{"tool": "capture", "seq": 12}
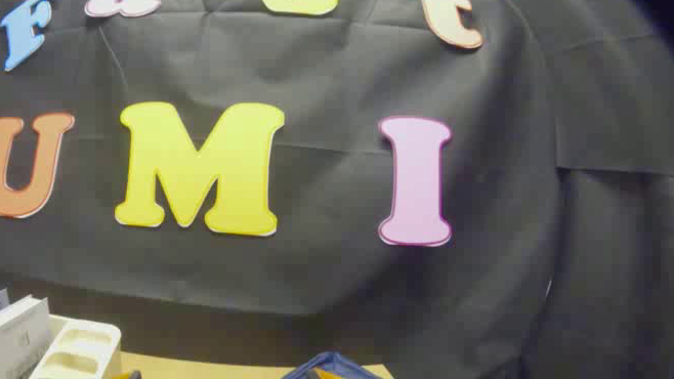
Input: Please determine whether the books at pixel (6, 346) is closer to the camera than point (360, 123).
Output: Yes.
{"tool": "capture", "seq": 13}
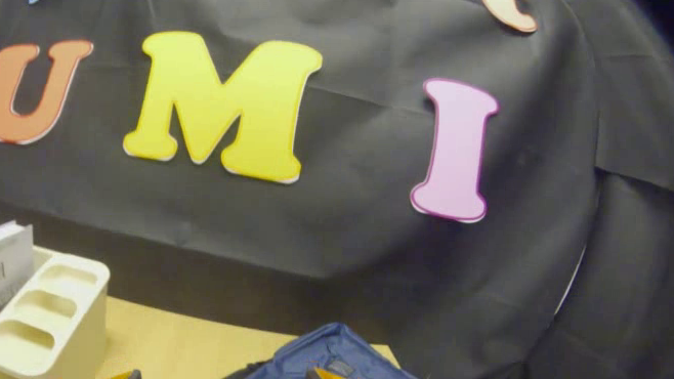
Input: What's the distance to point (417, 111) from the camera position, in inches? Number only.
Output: 24.8
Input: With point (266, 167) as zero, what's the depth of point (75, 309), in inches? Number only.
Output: -12.2
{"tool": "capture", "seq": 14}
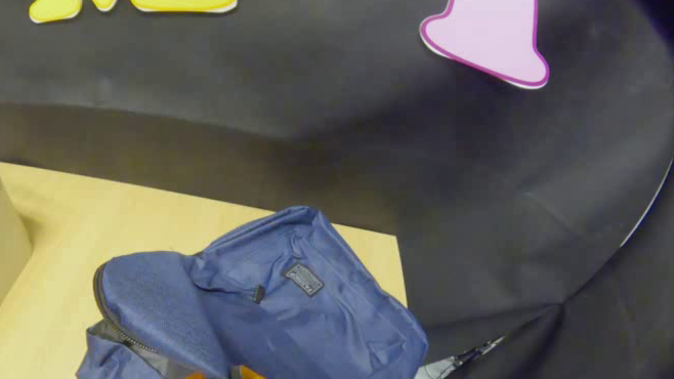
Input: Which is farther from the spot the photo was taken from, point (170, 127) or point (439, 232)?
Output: point (439, 232)
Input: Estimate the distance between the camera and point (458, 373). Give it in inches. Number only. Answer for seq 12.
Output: 26.2
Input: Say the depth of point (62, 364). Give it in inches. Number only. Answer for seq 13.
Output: 8.6
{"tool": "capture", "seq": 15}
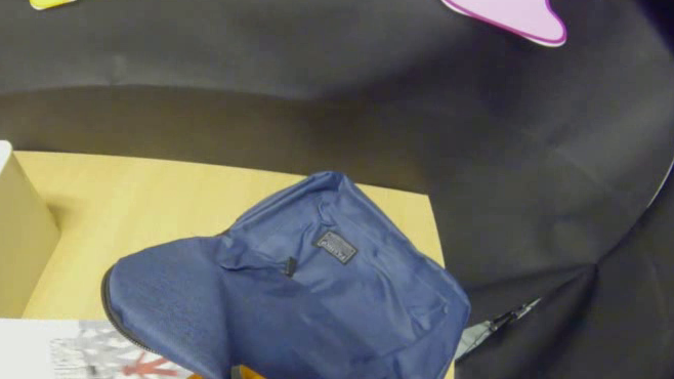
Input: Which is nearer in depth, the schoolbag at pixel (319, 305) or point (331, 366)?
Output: point (331, 366)
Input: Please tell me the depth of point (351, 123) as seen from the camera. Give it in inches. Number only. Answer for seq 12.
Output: 28.1
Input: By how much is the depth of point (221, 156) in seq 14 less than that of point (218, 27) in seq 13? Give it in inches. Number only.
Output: 5.6
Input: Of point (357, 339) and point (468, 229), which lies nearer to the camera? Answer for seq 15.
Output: point (357, 339)
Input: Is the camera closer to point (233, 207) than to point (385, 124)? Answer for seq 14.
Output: No.
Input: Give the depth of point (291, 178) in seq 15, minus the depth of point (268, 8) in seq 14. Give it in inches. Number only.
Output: 7.2
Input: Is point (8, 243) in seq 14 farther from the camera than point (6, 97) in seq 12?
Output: No.
